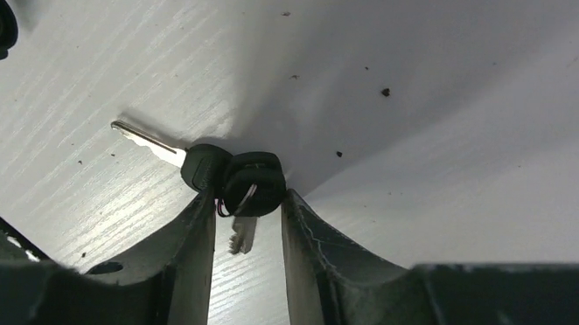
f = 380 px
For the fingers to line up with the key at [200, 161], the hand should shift 1.8 cm left.
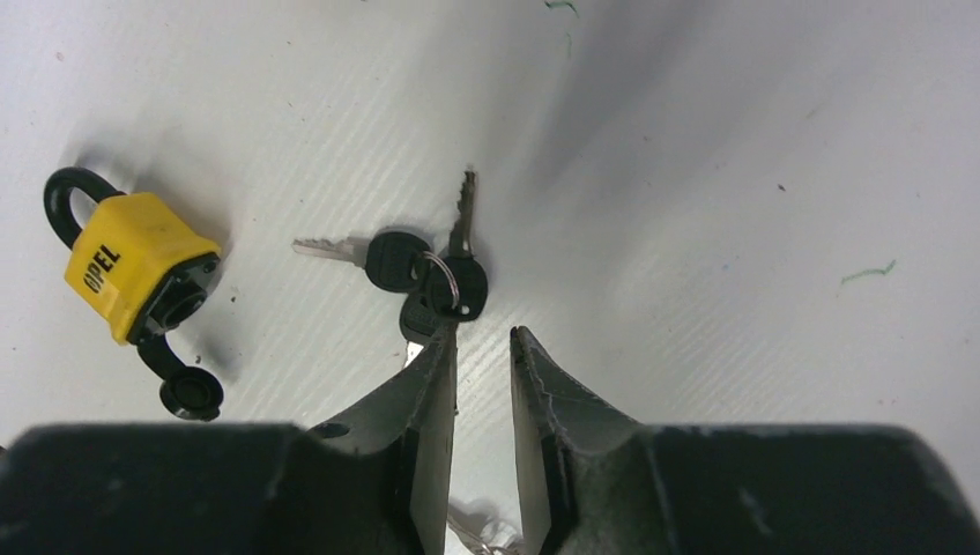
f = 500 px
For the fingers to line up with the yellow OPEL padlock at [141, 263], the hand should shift 11.6 cm left.
